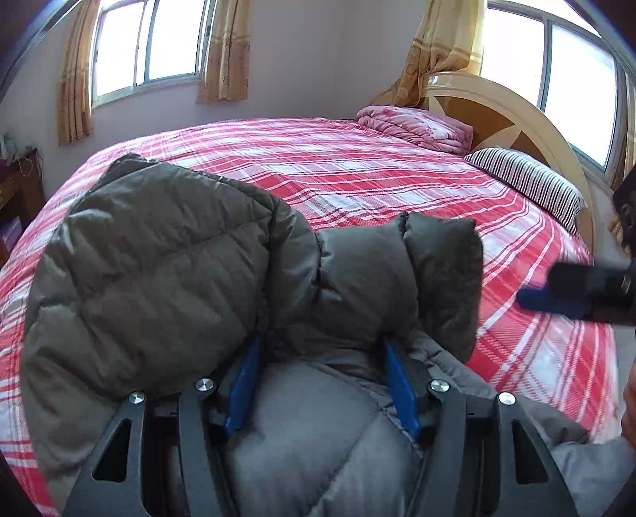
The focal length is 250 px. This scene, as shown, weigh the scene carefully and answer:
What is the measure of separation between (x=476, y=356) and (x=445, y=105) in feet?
5.328

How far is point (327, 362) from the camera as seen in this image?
106mm

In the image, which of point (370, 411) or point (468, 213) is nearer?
point (370, 411)

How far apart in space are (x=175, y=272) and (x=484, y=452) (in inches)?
4.96

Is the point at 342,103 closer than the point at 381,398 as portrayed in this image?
No

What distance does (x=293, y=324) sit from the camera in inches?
4.36

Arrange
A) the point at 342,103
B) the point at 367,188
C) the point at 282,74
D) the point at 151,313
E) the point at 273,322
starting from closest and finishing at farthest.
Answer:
the point at 151,313, the point at 273,322, the point at 367,188, the point at 282,74, the point at 342,103

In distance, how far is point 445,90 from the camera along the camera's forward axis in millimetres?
1075

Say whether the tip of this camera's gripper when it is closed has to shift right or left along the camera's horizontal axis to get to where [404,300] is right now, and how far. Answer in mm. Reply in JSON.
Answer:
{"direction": "right", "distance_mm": 40}

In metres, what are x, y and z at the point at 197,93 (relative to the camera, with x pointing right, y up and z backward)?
(-0.989, 1.461, -1.391)

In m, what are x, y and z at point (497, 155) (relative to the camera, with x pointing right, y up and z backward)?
(0.802, 0.537, -0.794)

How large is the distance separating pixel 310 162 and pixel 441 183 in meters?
0.340

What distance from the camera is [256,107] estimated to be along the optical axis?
170.6cm

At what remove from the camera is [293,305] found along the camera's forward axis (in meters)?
0.109

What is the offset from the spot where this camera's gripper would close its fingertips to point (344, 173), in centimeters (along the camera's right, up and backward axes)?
(5.3, 24.8, -35.8)

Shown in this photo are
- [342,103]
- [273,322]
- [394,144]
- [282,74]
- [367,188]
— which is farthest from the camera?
[342,103]

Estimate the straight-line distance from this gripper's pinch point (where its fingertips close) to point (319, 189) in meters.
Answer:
0.324

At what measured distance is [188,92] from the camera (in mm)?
1340

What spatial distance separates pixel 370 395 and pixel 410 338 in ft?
0.122

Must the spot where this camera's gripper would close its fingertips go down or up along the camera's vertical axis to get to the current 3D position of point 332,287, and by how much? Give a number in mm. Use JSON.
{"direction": "up", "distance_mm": 29}

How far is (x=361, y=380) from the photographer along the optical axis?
0.100 m

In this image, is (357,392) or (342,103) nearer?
(357,392)

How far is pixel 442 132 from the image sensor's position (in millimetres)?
961

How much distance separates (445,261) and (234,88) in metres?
2.113

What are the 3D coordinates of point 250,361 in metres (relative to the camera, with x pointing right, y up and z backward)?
(-0.027, -0.034, -0.089)

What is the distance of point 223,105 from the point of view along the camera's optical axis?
5.139 ft

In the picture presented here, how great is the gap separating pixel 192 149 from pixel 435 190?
0.673 meters
